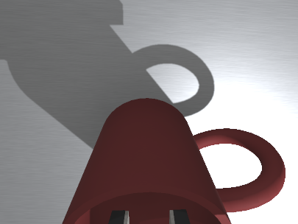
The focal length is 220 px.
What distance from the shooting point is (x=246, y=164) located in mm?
177

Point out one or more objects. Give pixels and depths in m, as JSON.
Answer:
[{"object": "mug", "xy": [163, 164], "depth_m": 0.082}]

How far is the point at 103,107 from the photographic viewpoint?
0.514 feet

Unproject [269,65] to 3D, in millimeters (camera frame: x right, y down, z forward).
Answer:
(83, -32, 147)

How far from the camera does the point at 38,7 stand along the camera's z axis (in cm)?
13.2

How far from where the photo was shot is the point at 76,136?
0.540 ft

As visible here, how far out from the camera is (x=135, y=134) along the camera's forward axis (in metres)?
0.10

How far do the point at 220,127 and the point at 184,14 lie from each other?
0.08 m

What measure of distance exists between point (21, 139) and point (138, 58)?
106 mm

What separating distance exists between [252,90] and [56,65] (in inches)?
5.35

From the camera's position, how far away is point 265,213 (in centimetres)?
19.7

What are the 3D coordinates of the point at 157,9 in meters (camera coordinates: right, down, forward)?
(0.005, -0.063, 0.133)

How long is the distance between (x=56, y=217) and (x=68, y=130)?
86mm

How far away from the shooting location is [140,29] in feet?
0.45

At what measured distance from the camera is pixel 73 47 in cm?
14.1
